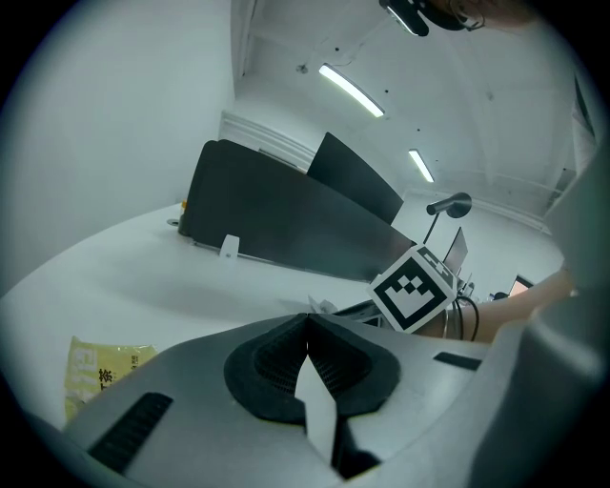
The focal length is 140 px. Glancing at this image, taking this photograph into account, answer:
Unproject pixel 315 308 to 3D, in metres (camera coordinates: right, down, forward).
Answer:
(0.019, 0.130, 0.271)

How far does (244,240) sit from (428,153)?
4306 mm

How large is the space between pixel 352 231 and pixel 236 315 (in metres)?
0.38

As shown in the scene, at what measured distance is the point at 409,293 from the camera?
0.12 metres

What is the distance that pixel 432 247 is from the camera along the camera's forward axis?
3.11 m

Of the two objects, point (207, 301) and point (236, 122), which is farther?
point (236, 122)

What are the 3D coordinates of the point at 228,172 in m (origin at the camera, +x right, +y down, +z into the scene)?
(-0.166, -0.150, 0.266)

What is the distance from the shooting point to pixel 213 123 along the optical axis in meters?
1.69

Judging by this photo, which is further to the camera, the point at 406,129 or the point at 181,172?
the point at 406,129

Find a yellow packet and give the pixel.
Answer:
[100, 371]

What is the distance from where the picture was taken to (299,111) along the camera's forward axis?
242.6 cm

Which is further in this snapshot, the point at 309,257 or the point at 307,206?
the point at 309,257

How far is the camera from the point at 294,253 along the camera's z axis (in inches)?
15.72

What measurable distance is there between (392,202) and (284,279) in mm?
700

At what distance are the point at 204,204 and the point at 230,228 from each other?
0.08 m

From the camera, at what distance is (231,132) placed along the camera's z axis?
2.33 meters

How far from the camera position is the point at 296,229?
0.37 m

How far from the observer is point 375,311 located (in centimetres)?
16.5
